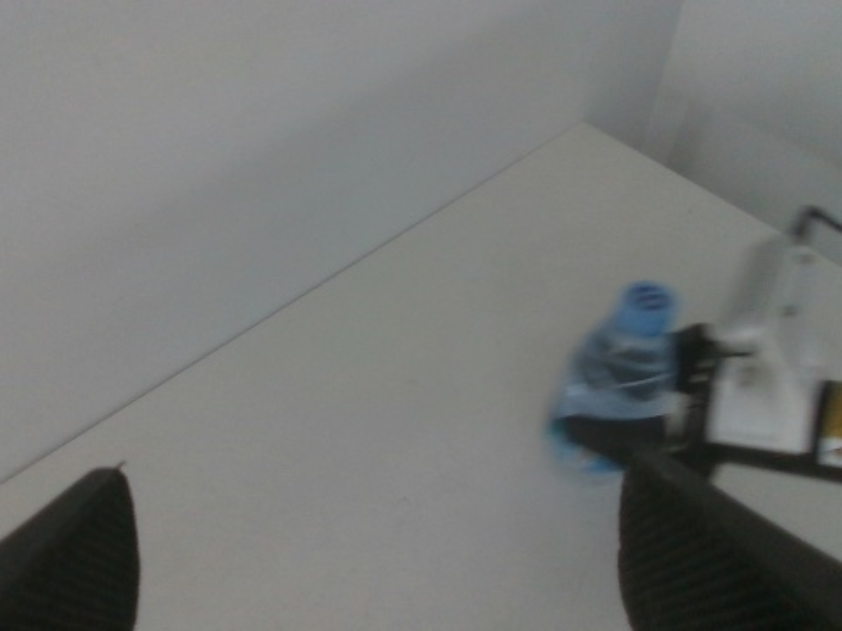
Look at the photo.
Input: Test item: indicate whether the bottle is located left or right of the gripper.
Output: Right.
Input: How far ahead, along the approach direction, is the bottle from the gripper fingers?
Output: Around 339mm.
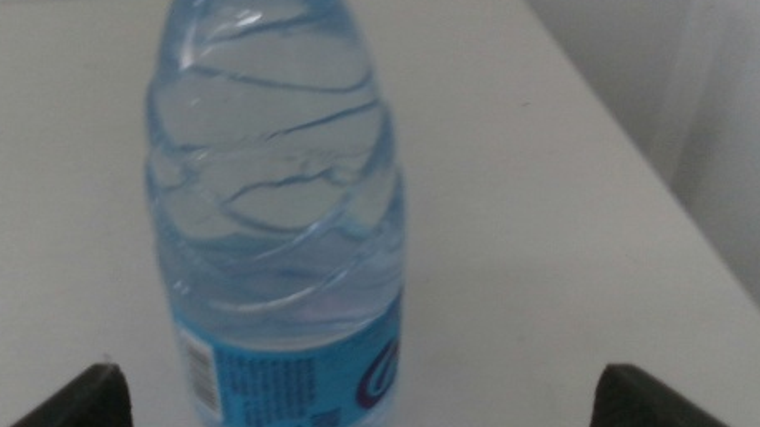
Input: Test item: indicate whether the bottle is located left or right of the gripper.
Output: Left.
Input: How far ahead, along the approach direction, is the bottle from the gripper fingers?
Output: Around 54mm.
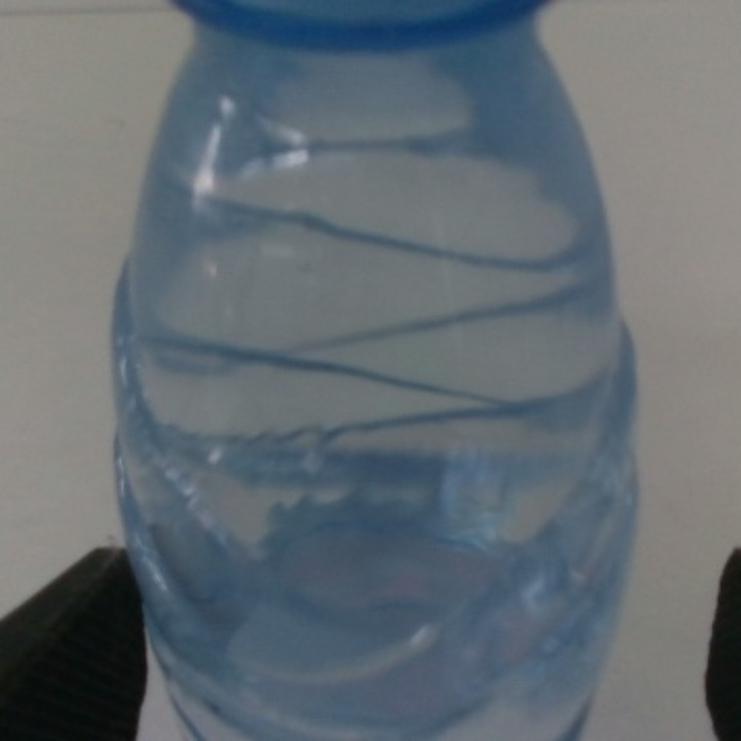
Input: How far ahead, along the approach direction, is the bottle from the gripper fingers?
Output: Around 135mm.
